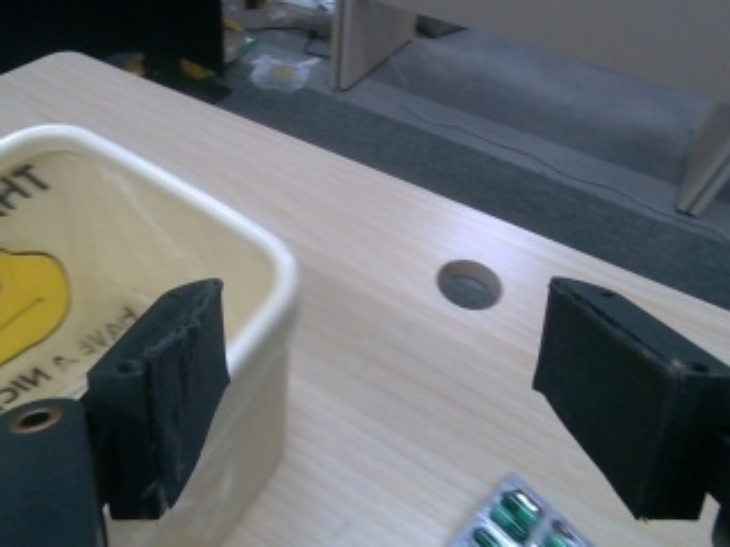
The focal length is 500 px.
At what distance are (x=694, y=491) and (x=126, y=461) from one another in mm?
79

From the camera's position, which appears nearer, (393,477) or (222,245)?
(222,245)

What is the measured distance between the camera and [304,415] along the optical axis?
0.979 feet

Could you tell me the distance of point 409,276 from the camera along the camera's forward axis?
38.1 cm

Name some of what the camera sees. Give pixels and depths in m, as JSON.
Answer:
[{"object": "bin", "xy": [249, 395], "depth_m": 0.174}]

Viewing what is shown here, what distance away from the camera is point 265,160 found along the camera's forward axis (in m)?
0.457

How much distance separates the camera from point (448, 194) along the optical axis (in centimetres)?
146.4

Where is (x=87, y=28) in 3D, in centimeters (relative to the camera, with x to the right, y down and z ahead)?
(-73.3, -64.9, 125.9)

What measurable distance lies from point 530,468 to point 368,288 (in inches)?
6.24

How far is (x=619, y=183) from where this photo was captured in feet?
5.195

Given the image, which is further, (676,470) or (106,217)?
(106,217)

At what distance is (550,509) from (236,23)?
2121mm

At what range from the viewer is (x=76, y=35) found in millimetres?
1232

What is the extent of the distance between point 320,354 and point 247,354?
17.3 centimetres

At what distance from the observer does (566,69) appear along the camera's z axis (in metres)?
2.062

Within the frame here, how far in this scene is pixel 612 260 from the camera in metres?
1.355

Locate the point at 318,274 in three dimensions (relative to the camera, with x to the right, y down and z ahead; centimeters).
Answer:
(-3.6, 0.1, 37.3)

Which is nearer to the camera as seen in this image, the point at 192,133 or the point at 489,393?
the point at 489,393
